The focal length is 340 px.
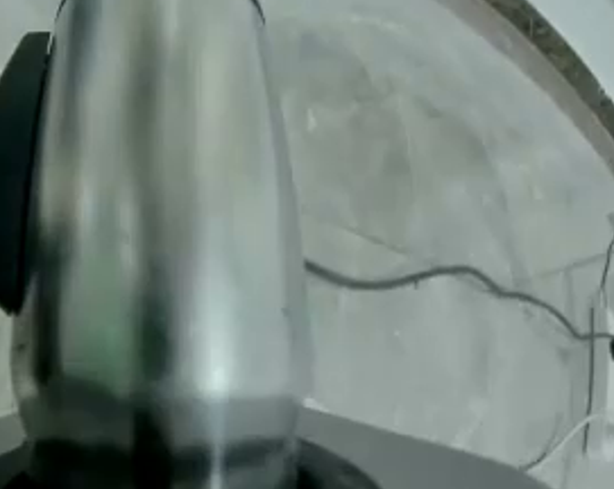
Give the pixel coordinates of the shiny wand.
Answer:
(159, 225)

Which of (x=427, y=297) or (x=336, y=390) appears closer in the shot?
(x=336, y=390)

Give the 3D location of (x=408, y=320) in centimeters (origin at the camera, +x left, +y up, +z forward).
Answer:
(-8.9, -6.4, 31.1)

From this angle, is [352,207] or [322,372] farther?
[352,207]

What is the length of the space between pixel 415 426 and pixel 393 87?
0.37 meters

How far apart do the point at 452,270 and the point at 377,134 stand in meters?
0.16

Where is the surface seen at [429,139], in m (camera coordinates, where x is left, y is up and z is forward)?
(-0.153, 0.123, 0.430)

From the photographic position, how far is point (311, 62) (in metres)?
0.37

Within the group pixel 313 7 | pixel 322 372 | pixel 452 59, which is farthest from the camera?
pixel 452 59

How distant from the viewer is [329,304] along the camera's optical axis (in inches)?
10.64

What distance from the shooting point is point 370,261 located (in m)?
0.31

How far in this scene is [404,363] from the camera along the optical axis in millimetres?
294

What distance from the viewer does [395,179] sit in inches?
14.29

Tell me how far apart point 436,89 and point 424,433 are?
0.44 meters

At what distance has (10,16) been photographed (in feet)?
0.64

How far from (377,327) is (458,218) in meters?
0.18

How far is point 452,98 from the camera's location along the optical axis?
0.52 meters

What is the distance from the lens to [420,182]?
0.39m
